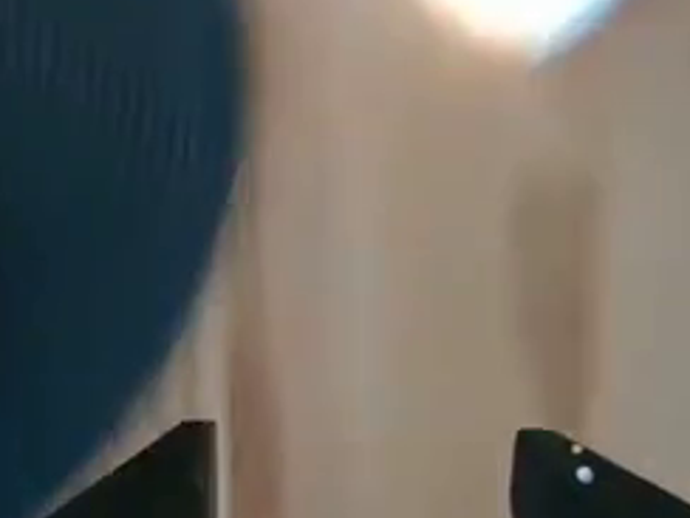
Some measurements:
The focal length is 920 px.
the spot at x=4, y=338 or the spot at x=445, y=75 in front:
The spot at x=4, y=338.
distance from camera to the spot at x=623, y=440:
0.298 m.
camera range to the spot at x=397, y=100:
0.307 m.
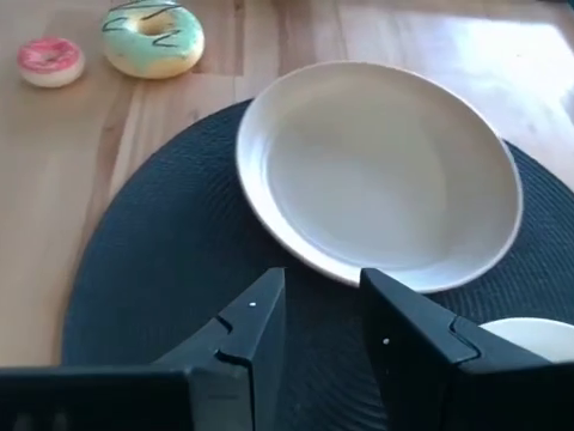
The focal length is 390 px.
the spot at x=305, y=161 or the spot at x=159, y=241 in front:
The spot at x=159, y=241.
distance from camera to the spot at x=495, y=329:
0.217 m.
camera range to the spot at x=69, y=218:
0.251 m.
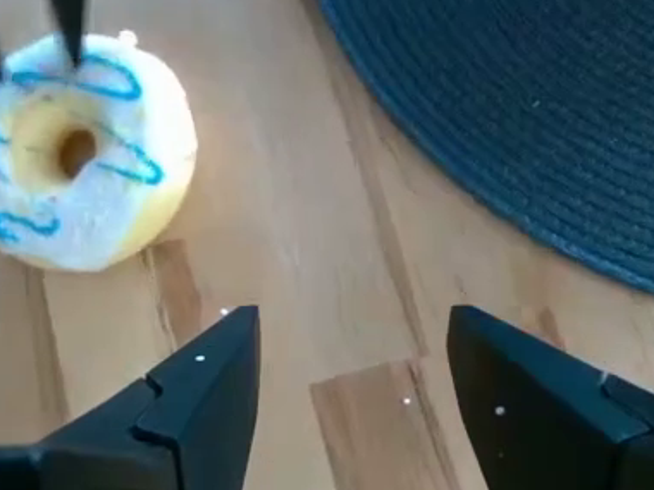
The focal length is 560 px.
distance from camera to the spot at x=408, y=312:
0.200 m.
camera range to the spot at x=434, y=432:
0.197 m.
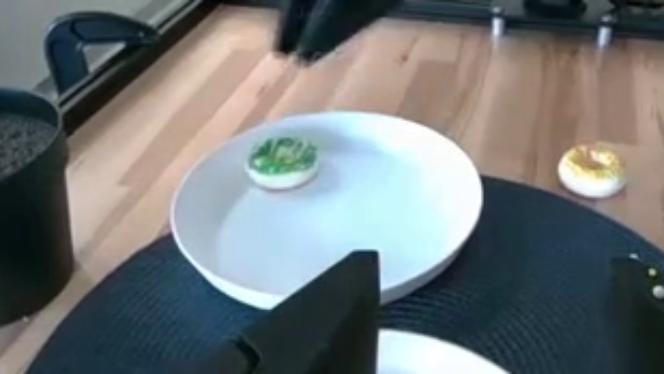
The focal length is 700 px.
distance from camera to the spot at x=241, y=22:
0.766 m.
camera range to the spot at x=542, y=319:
0.379 m.
